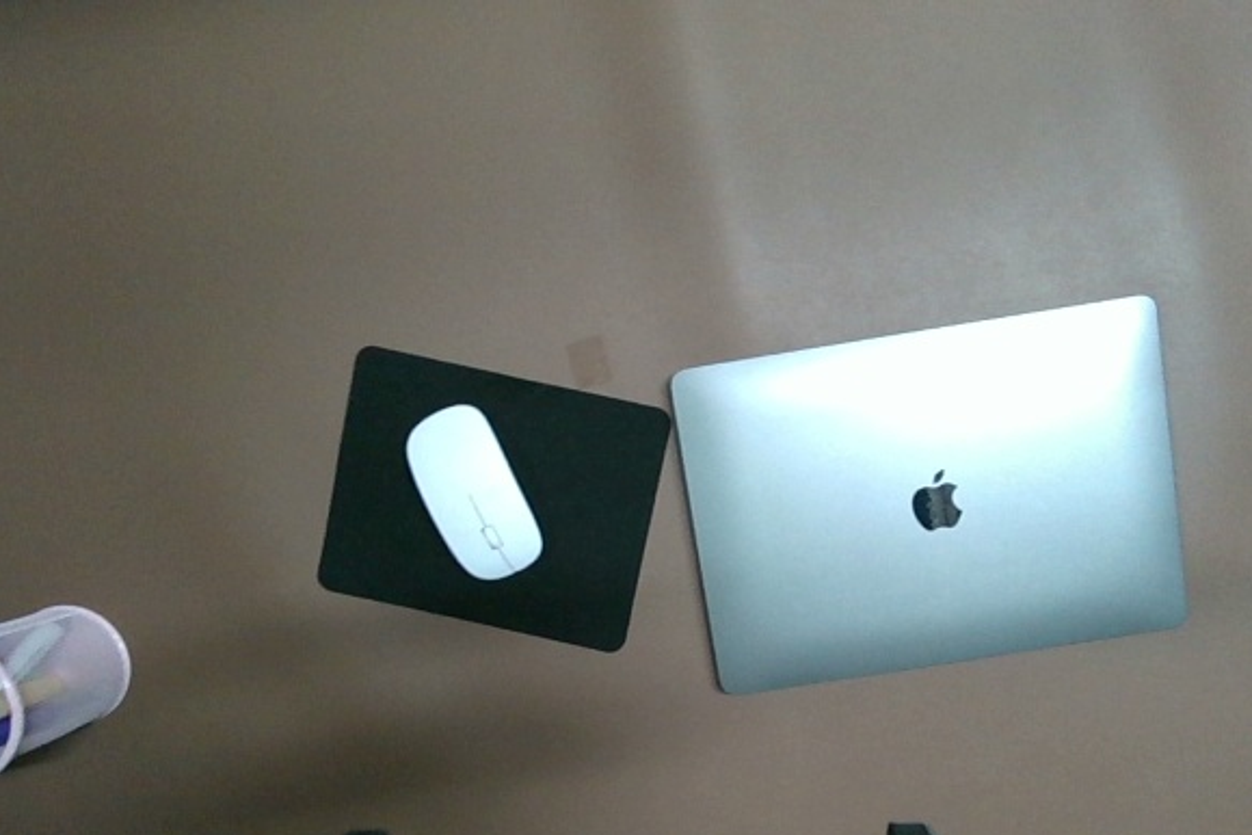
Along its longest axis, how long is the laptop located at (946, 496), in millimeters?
About 301 mm
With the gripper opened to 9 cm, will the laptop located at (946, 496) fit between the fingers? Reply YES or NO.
NO
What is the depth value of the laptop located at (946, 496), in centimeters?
About 53 cm
